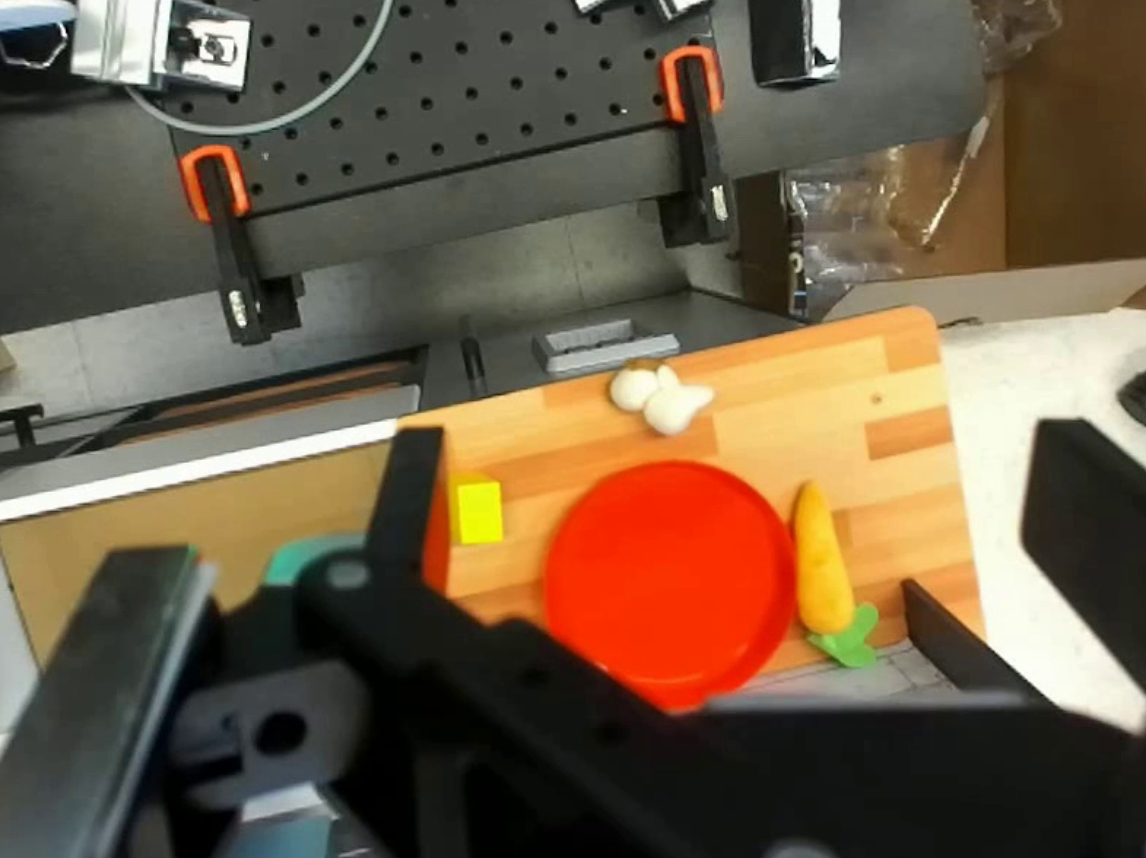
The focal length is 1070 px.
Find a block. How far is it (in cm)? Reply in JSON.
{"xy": [473, 486], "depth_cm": 74.3}
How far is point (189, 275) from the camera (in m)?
0.612
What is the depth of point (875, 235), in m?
1.293
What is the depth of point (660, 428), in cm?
74.2
